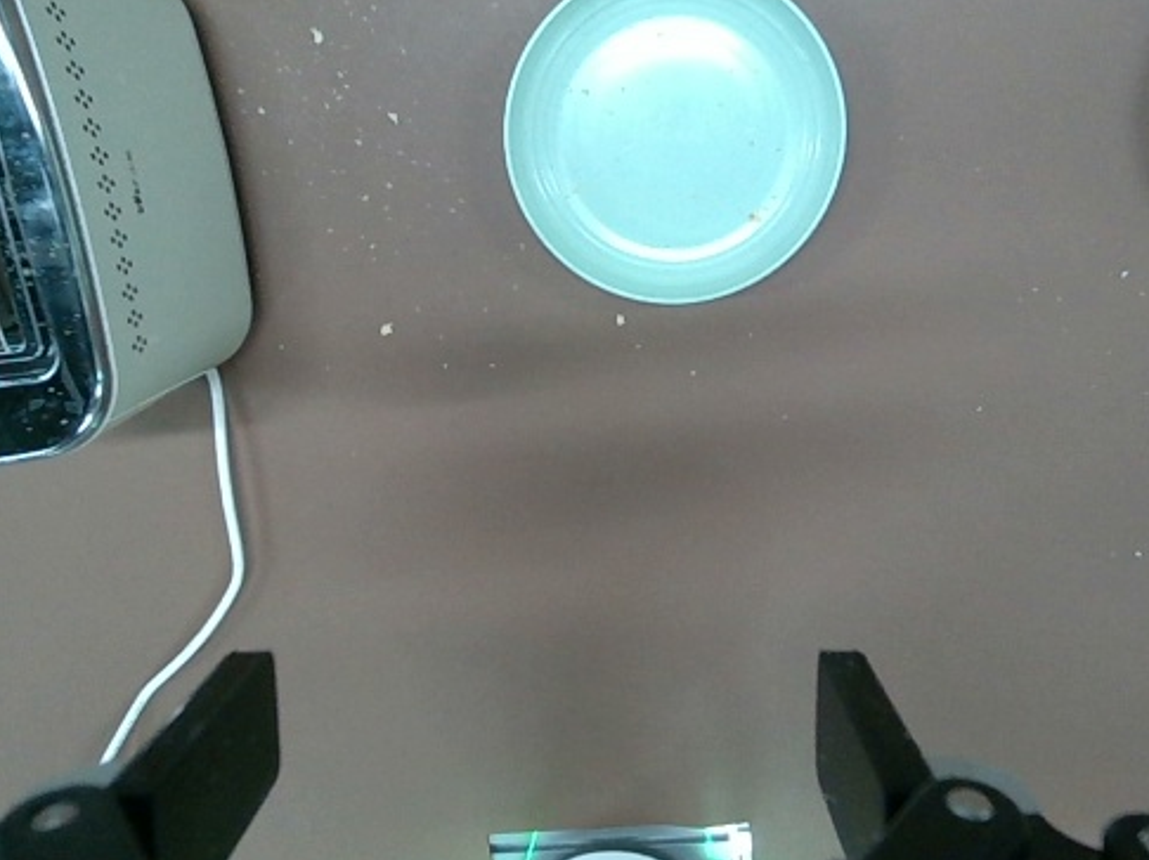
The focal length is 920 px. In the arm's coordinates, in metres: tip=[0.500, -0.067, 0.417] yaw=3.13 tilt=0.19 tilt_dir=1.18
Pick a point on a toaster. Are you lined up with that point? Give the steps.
Toaster: at (29, 112)
Going straight down, the gripper lands at: (638, 245)
Gap right in the image: about -0.254 m
Gap up in the image: about 0.094 m
Image right, in the arm's axes = (cos(yaw), sin(yaw)) = (cos(3.13), sin(3.13)) = (-1.000, 0.012)
Image up, in the arm's axes = (-sin(yaw), cos(yaw)) = (-0.012, -1.000)
Move = gap right * image right + gap up * image up = -0.254 * (-1.000, 0.012) + 0.094 * (-0.012, -1.000) = (0.253, -0.097) m
Goal = tip + move = (0.500, -0.067) + (0.253, -0.097) = (0.753, -0.164) m
Length of the move = sqrt(0.253^2 + (-0.097)^2) = 0.271 m
Lined up (within 0.02 m)? 0.271 >= 0.02, so no
